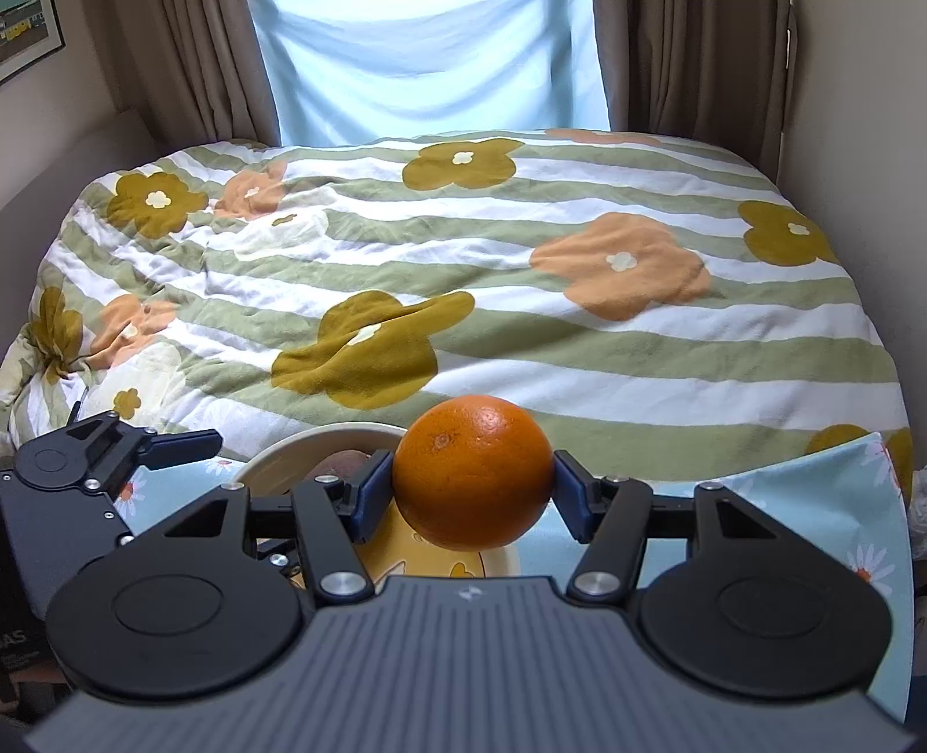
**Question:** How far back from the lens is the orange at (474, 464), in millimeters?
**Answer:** approx. 115 mm

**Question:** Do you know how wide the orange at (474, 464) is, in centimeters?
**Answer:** approx. 4.7 cm

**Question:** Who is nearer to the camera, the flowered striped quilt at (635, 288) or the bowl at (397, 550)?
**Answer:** the bowl

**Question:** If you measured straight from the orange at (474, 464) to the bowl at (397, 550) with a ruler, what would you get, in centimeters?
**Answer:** approx. 14.5 cm

